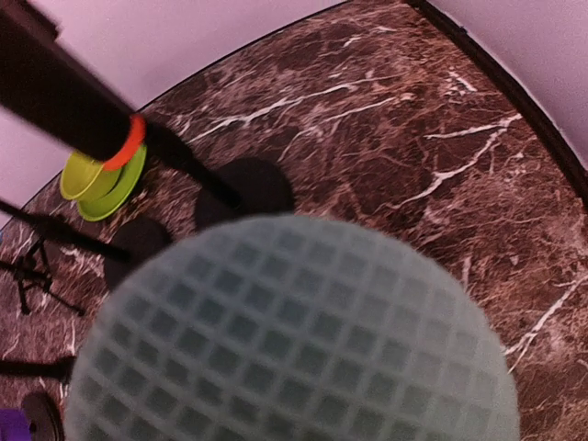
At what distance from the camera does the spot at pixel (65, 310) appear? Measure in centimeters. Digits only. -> 37.4
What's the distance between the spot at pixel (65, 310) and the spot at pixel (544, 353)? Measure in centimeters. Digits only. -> 57.5
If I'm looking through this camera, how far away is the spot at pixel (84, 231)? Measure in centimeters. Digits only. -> 41.0
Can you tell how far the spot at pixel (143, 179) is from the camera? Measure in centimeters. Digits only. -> 39.7
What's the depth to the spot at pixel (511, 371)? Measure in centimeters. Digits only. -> 19.4
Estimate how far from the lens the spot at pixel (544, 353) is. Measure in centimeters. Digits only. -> 18.7
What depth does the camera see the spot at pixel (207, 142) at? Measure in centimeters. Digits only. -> 37.8
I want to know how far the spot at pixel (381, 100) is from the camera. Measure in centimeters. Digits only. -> 31.8
